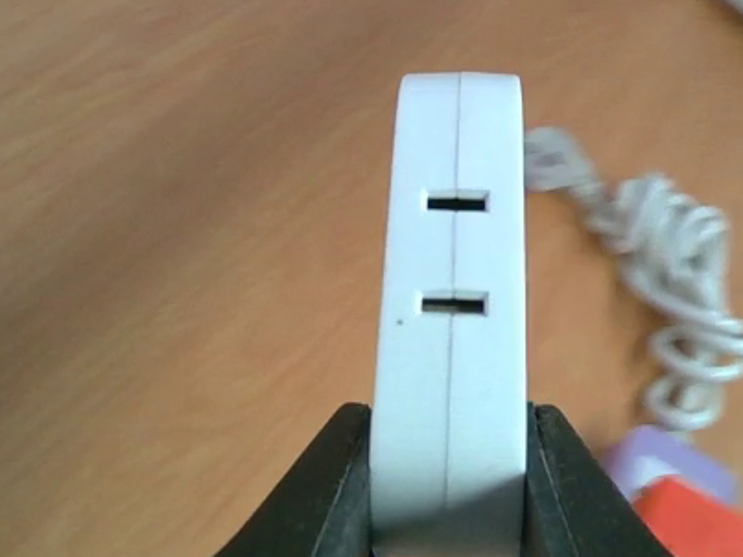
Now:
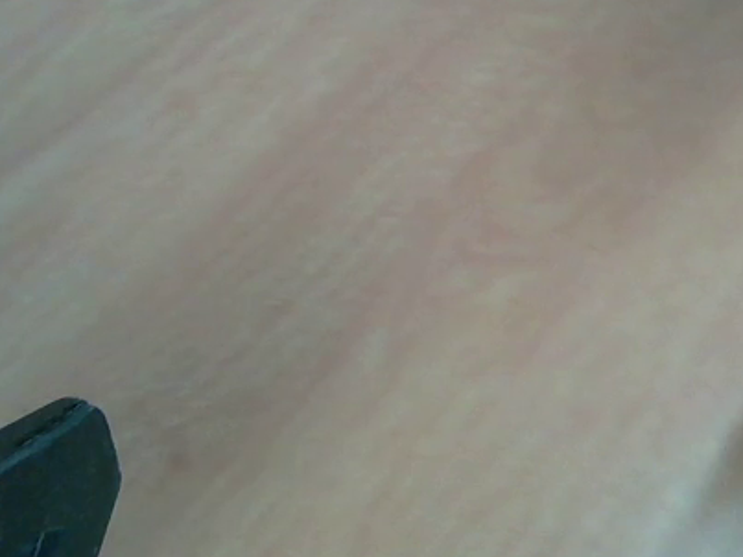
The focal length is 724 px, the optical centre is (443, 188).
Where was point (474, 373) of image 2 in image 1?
[160, 542]
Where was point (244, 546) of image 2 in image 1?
out of view
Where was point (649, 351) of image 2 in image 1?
hidden
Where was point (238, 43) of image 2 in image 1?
out of view
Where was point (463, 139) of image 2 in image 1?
[175, 321]
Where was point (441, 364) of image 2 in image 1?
[127, 535]
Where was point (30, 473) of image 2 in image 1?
on the gripper
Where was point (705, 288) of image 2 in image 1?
hidden
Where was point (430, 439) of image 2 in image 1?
out of view
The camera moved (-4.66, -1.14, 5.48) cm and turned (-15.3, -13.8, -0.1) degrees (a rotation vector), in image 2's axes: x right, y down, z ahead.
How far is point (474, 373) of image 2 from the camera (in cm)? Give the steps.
Same point in image 1: (160, 542)
Lens distortion: small
Corrected for the turn = (160, 542) rotated by (15.3, 13.8, 0.1) degrees = (362, 312)
Shift in x = 362 - 474 = -112 px
Pixels from centre = 362 - 443 = -81 px
Depth = (focal length * move right - pixels from centre * move ahead) / shift = (724 * (-4.66) - (-81) * 5.48) / (-112) = (-3373.84 - (-443.88)) / (-112) = -2929.96 / (-112) = 26.2 cm
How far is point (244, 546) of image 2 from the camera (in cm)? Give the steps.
Same point in image 1: out of view, so can't triangulate
Estimated depth ~ 23.3 cm
